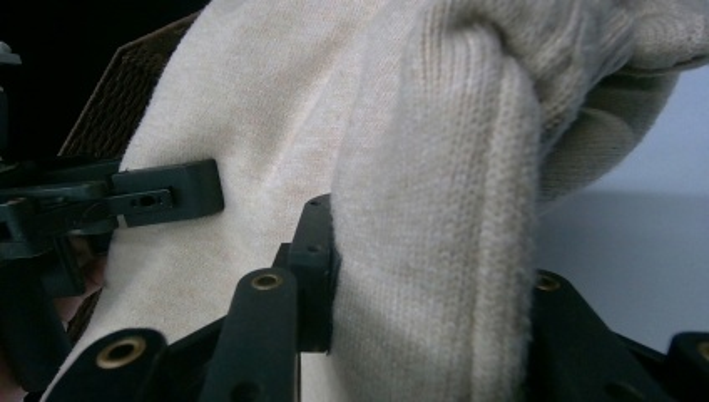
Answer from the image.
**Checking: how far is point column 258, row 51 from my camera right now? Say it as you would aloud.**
Fourteen centimetres

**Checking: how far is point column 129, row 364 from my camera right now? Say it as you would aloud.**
Five centimetres

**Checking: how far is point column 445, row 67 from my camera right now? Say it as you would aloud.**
Six centimetres

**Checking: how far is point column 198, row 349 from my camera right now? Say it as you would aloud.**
Six centimetres

